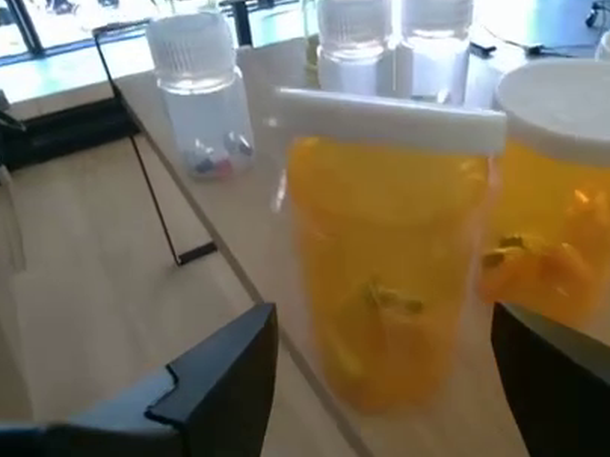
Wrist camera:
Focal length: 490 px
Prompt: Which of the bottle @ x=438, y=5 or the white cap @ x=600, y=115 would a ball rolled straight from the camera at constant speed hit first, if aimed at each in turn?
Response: the white cap

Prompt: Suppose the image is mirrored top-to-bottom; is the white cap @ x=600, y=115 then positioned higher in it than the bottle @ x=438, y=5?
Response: yes

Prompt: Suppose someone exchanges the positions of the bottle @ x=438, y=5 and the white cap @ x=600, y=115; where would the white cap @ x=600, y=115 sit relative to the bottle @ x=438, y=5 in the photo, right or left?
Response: left

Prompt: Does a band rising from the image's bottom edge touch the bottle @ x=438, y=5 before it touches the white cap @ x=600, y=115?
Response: no

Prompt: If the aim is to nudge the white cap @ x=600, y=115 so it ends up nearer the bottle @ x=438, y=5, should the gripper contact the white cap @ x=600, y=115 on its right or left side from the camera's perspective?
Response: right

